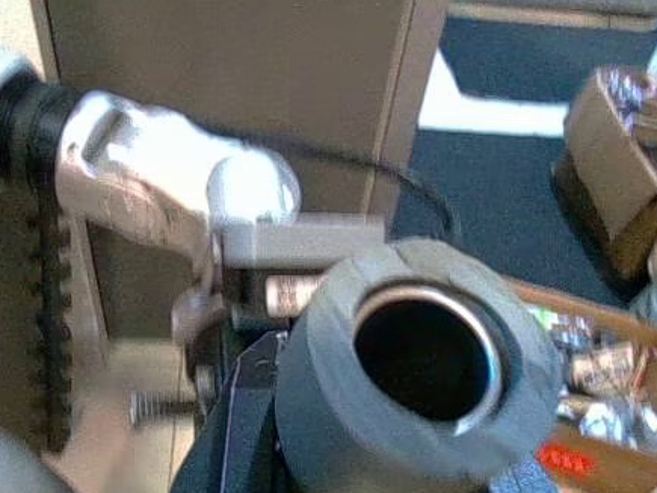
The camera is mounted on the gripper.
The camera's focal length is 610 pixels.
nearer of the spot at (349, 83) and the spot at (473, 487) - the spot at (473, 487)
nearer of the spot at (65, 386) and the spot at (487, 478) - the spot at (487, 478)
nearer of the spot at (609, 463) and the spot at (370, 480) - the spot at (370, 480)
